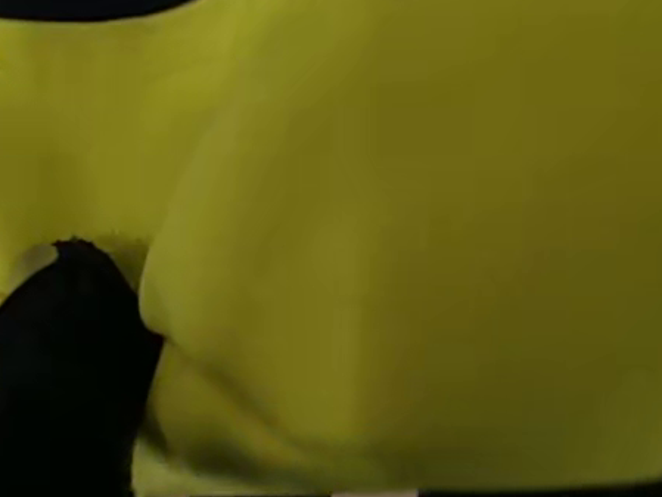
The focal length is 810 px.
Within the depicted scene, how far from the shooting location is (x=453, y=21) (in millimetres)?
89

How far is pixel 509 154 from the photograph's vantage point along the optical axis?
0.087m

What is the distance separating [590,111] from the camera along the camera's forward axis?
0.086 meters

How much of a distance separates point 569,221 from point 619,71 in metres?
0.015

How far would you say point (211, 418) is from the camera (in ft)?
0.313

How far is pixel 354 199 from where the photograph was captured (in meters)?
0.091

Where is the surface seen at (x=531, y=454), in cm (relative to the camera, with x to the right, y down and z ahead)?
(2.2, 2.3, 9.0)

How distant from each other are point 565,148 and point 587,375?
0.078ft

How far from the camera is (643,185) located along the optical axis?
8.5 cm

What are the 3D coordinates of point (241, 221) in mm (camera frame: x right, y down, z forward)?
(-11, -3, 93)

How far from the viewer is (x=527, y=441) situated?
0.090 meters

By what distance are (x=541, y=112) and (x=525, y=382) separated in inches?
1.11

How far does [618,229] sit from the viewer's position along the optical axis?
0.280 feet

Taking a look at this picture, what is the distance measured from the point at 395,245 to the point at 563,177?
0.018 metres

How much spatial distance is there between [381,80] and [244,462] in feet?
0.154

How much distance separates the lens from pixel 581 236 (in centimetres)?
8.6

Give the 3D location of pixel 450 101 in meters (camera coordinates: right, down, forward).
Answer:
(0.012, -0.015, 0.089)
